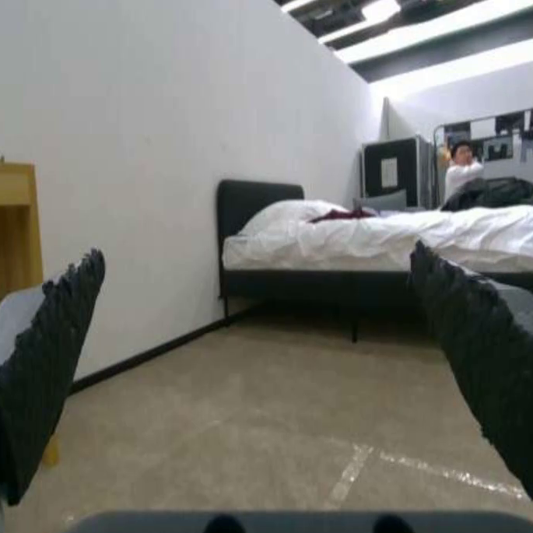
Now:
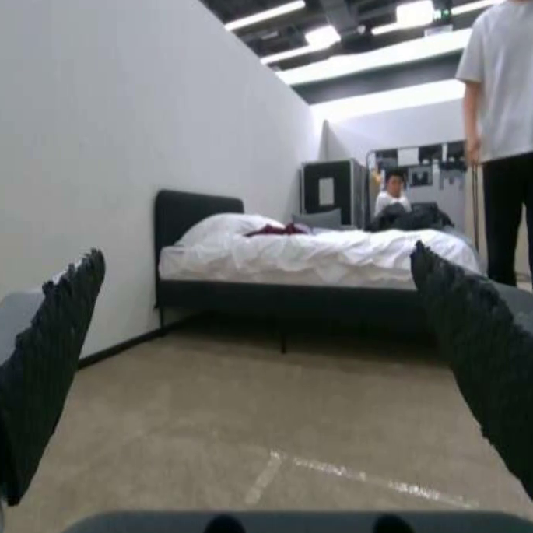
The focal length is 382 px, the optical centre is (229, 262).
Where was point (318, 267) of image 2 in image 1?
[392, 251]
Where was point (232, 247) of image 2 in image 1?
[297, 235]
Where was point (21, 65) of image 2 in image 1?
[91, 67]
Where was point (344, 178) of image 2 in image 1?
[409, 157]
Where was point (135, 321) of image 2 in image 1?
[201, 311]
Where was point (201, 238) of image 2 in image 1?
[265, 226]
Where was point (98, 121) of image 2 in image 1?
[162, 116]
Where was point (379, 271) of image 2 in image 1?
[463, 253]
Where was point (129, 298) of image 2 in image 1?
[195, 289]
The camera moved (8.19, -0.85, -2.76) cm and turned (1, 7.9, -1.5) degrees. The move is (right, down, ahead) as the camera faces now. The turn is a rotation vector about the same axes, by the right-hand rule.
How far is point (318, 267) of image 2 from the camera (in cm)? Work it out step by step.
Same point in image 1: (392, 251)
Lens distortion: small
Without the rotation = (392, 251) rotated by (-1, -7.9, 1.5) degrees = (333, 261)
Disparity in x = 333 − 318 = 15 px
Pixels from centre = 333 − 229 = 104 px
Depth = (focal length × move right − pixels from centre × move ahead) / disparity = (382 × 8.19 − 104 × (-2.76)) / 15 = (3128.58 − (-287.04)) / 15 = 3415.62 / 15 = 227.7 cm
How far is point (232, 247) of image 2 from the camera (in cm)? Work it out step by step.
Same point in image 1: (297, 235)
Lens distortion: small, but non-square pixels can throw off triangulation
Depth by eye ≈ 255.2 cm
